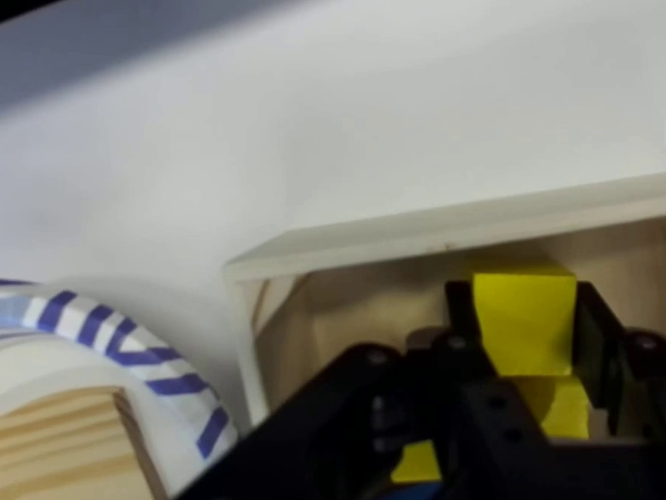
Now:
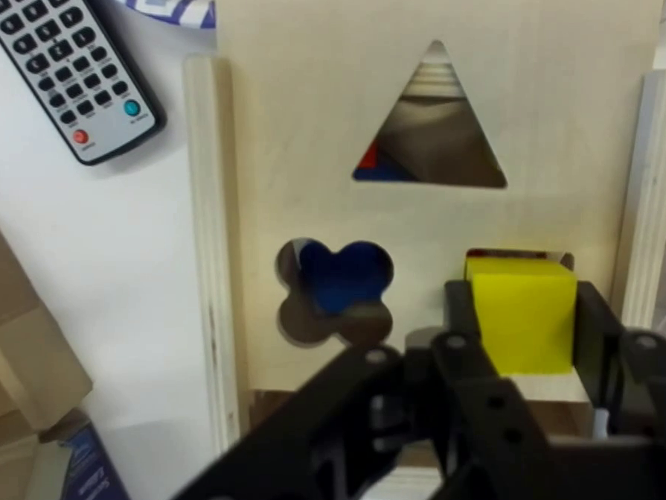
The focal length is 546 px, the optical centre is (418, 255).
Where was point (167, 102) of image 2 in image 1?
out of view
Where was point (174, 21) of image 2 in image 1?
out of view
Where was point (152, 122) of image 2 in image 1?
out of view
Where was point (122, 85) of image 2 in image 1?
out of view
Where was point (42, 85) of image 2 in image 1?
out of view
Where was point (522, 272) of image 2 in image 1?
moved
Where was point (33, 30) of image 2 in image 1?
out of view
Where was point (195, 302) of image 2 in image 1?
out of view
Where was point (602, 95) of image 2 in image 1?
out of view
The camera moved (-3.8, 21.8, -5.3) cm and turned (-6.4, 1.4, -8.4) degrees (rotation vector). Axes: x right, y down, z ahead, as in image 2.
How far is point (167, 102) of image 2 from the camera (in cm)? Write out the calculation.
In image 1: out of view, so can't triangulate
Estimated depth ≈ 28.3 cm
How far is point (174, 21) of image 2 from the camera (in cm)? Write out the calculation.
In image 1: out of view, so can't triangulate
Estimated depth ≈ 24.1 cm
